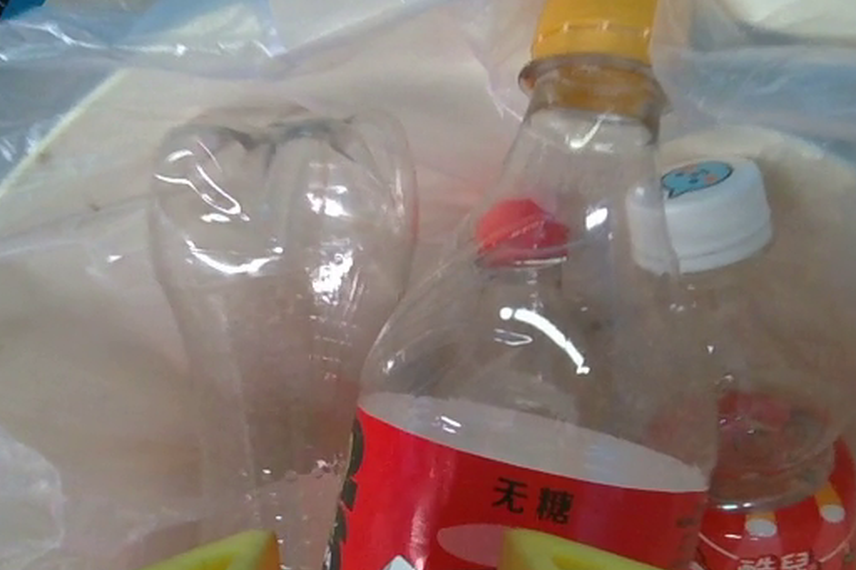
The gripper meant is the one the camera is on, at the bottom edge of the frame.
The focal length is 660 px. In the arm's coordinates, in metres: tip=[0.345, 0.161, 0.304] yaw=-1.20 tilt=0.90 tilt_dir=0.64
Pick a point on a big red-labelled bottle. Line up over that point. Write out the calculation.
Big red-labelled bottle: pixel (510, 482)
Where the gripper would land: (417, 566)
Offset right in the image ≈ 0.016 m
Offset up in the image ≈ 0.012 m
Image right, in the arm's axes = (cos(yaw), sin(yaw)) = (cos(-1.20), sin(-1.20)) = (0.362, -0.932)
Image up, in the arm's axes = (-sin(yaw), cos(yaw)) = (0.932, 0.362)
Move = offset right × image right + offset up × image up = 0.016 × (0.362, -0.932) + 0.012 × (0.932, 0.362) = (0.017, -0.011) m
Target = tip + move = (0.345, 0.161) + (0.017, -0.011) = (0.362, 0.150) m
Distance to move = √(0.017² + (-0.011)²) = 0.02025 m
Lined up already (within 0.02 m)? 0.02025 ≥ 0.02, so no
